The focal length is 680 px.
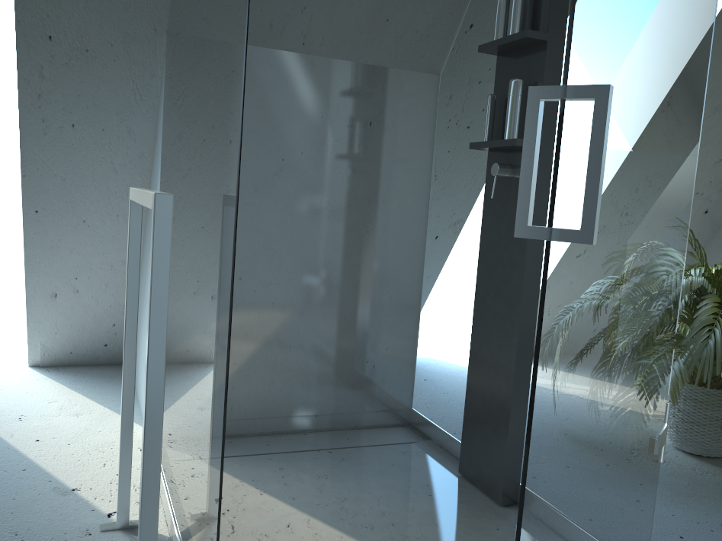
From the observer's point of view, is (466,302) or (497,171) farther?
(466,302)

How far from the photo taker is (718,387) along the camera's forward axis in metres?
2.57

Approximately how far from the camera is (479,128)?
2300mm

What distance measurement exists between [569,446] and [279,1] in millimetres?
1848

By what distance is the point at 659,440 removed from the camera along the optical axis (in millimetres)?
1457

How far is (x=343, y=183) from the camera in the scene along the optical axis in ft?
8.13

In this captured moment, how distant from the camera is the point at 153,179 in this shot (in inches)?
95.9

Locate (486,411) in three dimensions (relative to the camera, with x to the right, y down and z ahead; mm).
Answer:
(390, 439, 2099)

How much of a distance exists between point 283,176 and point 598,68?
1.76 m

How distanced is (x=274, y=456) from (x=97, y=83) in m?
1.38

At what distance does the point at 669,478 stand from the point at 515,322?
90 cm

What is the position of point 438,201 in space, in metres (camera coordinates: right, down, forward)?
(0.29, -0.26, 2.55)

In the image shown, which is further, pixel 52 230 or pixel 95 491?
pixel 52 230

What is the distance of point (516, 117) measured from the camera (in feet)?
6.35

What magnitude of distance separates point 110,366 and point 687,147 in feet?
8.87

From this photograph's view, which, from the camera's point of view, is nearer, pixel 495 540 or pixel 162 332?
pixel 162 332

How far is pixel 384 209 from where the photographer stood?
2.55 meters

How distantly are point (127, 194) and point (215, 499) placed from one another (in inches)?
65.8

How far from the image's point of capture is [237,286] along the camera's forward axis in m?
2.38

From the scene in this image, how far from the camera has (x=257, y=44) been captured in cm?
229

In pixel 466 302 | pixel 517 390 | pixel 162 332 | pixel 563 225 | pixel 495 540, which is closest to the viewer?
pixel 563 225

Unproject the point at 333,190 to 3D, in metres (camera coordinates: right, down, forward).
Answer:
(-0.10, -0.29, 2.46)

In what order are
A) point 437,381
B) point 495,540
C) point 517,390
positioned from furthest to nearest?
point 437,381 → point 517,390 → point 495,540
